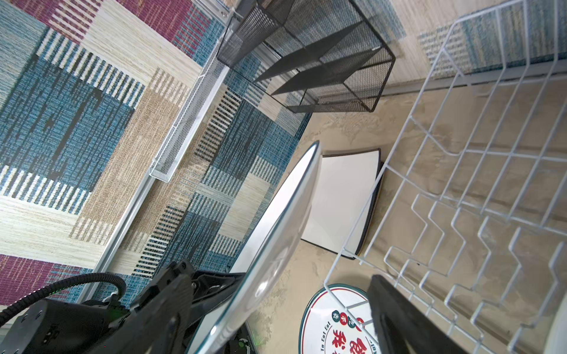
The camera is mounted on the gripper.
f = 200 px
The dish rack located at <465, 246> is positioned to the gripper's right.
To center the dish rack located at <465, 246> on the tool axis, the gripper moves 27.2 cm to the right and 13.0 cm down.
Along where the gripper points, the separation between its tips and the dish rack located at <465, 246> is 15.0 cm.
